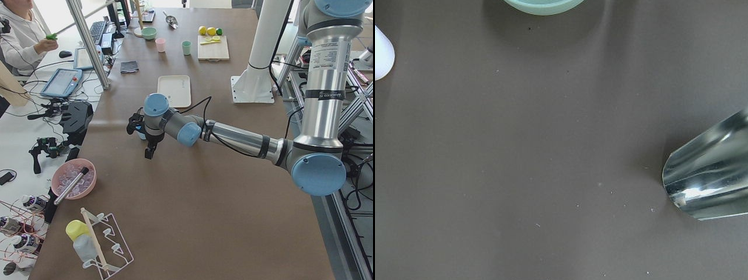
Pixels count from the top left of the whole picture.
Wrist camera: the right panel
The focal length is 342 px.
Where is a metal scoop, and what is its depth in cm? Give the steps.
Location: (725, 174)
Edge pixels: (717, 124), (730, 216)
Size in pixels = √((730 - 717)² + (216 - 124)²) = 93 px
Physical size ≈ 9.0 cm
Distance from the camera = focal length × physical size / size in pixels = 342 × 9.0 / 93 = 33.1 cm
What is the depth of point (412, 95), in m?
0.392
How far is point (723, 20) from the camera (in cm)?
35.2
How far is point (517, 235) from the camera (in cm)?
36.5
